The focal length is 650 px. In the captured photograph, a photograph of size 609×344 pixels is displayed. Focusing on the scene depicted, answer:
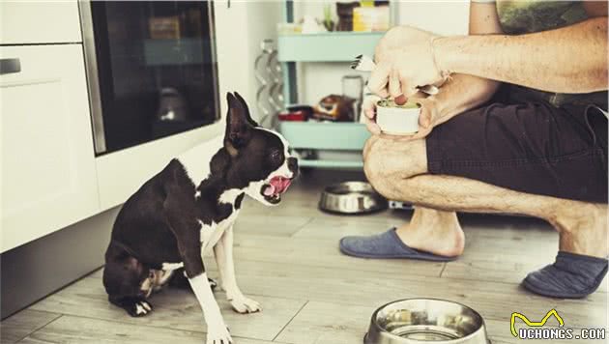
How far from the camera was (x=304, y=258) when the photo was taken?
200cm

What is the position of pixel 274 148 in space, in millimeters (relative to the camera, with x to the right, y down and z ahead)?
(-66, -51, 1405)

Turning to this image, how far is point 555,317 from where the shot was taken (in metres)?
1.54

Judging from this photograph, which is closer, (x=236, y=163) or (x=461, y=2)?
(x=236, y=163)

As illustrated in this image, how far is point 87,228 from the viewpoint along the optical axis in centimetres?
195

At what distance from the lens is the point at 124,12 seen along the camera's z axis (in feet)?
6.88

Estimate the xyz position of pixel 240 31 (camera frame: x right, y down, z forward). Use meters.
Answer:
(-0.26, -0.58, 2.69)

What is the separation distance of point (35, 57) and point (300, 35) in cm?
123

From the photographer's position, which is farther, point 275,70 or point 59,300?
point 275,70

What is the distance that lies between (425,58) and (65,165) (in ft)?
3.20

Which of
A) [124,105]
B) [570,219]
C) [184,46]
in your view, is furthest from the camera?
[184,46]

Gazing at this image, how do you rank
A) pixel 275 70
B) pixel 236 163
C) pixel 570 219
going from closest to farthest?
pixel 236 163 → pixel 570 219 → pixel 275 70

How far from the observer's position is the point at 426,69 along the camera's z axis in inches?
55.2

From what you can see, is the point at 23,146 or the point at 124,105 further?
the point at 124,105

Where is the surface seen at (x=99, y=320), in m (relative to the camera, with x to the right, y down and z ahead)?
(-0.51, 0.37, 1.63)

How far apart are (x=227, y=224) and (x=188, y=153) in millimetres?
191

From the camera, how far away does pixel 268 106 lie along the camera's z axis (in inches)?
118

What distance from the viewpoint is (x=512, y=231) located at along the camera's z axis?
2.20 meters

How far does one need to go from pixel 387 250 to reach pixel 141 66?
101 cm

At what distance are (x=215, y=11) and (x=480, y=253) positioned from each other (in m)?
1.30

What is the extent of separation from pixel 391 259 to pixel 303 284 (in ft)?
1.04

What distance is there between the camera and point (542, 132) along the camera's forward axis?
5.38 feet

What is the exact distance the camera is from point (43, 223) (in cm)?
163
